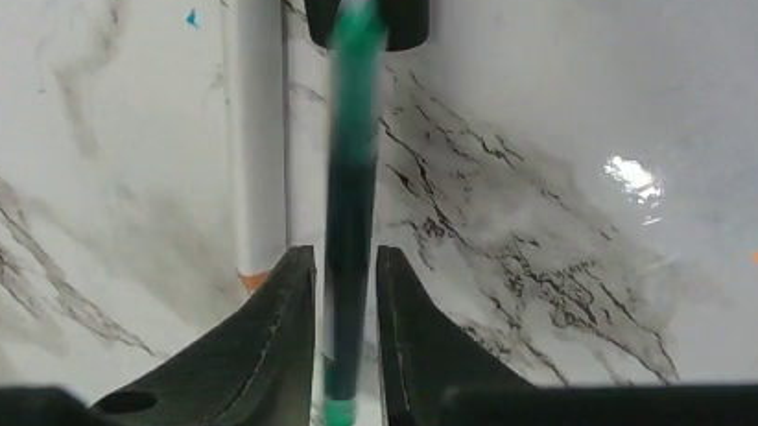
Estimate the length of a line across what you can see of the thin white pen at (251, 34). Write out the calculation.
Actual size ≈ 1.2 cm
Edge pixels: (223, 35), (282, 33)
Size in the image = √((282 − 223)² + (35 − 33)²) = 59 px
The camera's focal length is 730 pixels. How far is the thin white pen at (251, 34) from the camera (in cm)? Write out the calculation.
Distance from the camera = focal length × actual size / size in the image = 730 × 1.2 / 59 = 14.8 cm
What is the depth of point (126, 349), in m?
0.223
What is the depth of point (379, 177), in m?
0.165
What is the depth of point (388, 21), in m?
0.134
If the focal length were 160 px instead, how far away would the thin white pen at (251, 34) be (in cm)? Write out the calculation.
Distance from the camera = focal length × actual size / size in the image = 160 × 1.2 / 59 = 3.3 cm
